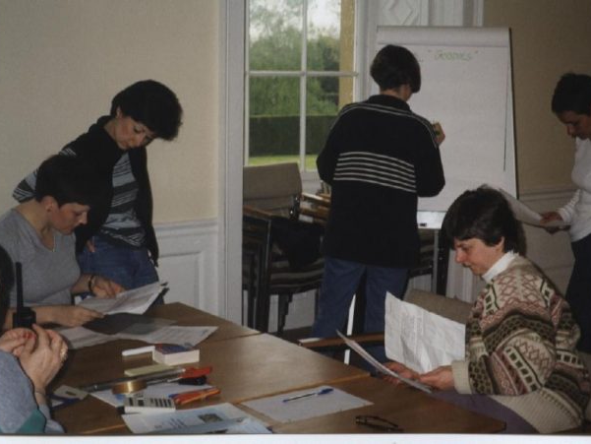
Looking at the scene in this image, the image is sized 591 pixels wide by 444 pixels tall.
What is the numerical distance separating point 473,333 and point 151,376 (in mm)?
856

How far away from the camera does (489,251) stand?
2.56m

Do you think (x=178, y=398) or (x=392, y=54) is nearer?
(x=178, y=398)

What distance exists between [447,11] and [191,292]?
79.5 inches

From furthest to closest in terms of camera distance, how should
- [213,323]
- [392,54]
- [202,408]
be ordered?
[392,54], [213,323], [202,408]

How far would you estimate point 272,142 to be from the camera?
4.97m

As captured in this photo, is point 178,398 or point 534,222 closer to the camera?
point 178,398

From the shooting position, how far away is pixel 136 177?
3.70 metres

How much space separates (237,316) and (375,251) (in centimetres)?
84

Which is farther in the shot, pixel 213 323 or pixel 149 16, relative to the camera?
pixel 149 16

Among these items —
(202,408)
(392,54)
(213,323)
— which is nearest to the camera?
(202,408)

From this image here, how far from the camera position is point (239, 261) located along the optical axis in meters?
4.21

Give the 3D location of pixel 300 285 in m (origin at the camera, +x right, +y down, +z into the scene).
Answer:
(0.02, 0.31, 4.65)

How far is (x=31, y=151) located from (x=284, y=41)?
1.68m

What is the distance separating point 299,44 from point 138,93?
1.36 m

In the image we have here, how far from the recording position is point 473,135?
4487mm

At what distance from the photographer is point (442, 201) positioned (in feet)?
14.7

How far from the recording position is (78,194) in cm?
306

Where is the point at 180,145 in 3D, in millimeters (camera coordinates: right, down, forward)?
(-488, -325, 3995)

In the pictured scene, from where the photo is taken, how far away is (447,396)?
2622 millimetres

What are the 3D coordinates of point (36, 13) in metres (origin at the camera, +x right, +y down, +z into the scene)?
(-0.97, -0.78, 3.54)

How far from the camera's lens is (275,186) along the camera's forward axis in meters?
4.90
